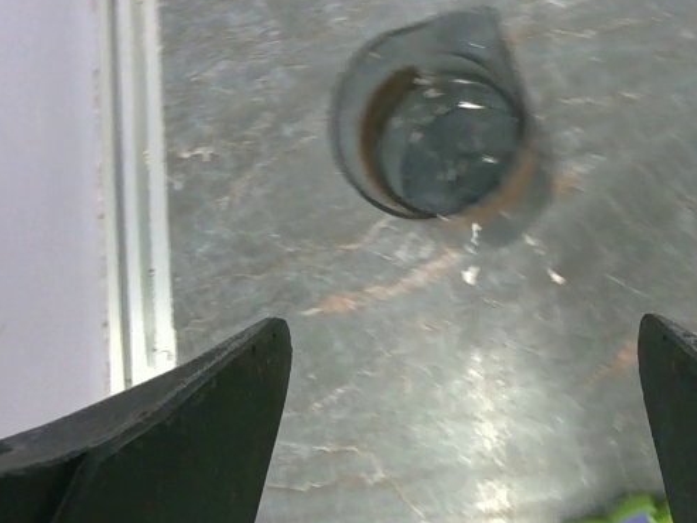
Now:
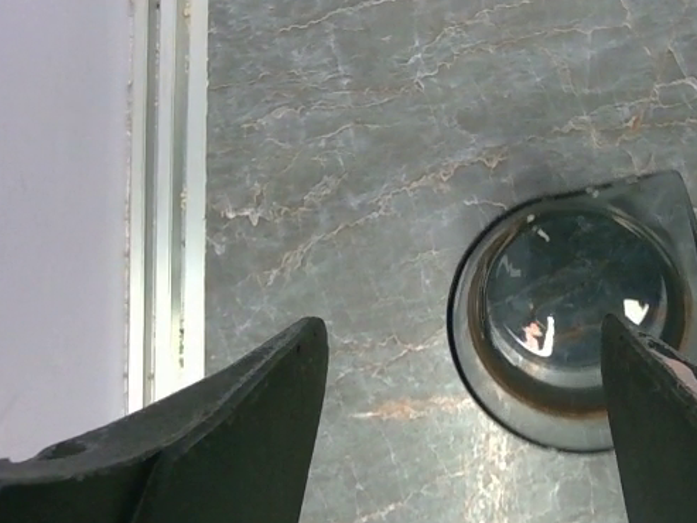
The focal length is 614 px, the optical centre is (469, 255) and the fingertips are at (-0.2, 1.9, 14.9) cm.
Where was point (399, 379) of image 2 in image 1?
[338, 276]
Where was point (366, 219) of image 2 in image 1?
[300, 144]
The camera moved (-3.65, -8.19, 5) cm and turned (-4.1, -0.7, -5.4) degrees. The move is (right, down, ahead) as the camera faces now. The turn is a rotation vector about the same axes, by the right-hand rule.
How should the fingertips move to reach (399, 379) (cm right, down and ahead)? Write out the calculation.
Match in image 1: (338, 276)
Lens distortion: small
With the camera's turn undone = (338, 276) rotated by (4.1, 0.7, 5.4) degrees = (346, 220)
Disparity in y = 220 - 379 = -159 px
Pixels from centre = 220 - 255 = -35 px
Depth = (focal length * move down - pixels from centre * move ahead) / disparity = (614 * (-8.19) - (-35) * 5) / (-159) = (-5028.66 - (-175)) / (-159) = -4853.66 / (-159) = 30.5 cm
Right of the camera = (x - centre x) * depth / focal length = (399 - 469) * 30.5 / 614 = -3.5 cm
Down from the camera = (y - centre y) * depth / focal length = (379 - 255) * 30.5 / 614 = 6.2 cm
From the fingertips = (right, down, depth) - fingertips = (-3.5, 6.2, 30.5) - (-0.2, 1.9, 14.9) = (-3.3, 4.3, 15.6) cm
Between the fingers? no
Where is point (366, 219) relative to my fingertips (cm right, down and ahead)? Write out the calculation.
Match in image 1: (300, 144)
Lens distortion: small
With the camera's turn undone = (300, 144) rotated by (4.1, 0.7, 5.4) degrees = (319, 83)
Disparity in y = 83 - 219 = -136 px
Pixels from centre = 83 - 255 = -172 px
Depth = (focal length * move down - pixels from centre * move ahead) / disparity = (614 * (-8.19) - (-172) * 5) / (-136) = (-5028.66 - (-860)) / (-136) = -4168.66 / (-136) = 30.7 cm
Right of the camera = (x - centre x) * depth / focal length = (366 - 469) * 30.7 / 614 = -5.1 cm
Down from the camera = (y - centre y) * depth / focal length = (219 - 255) * 30.7 / 614 = -1.8 cm
From the fingertips = (right, down, depth) - fingertips = (-5.1, -1.8, 30.7) - (-0.2, 1.9, 14.9) = (-4.9, -3.7, 15.8) cm
Between the fingers? no
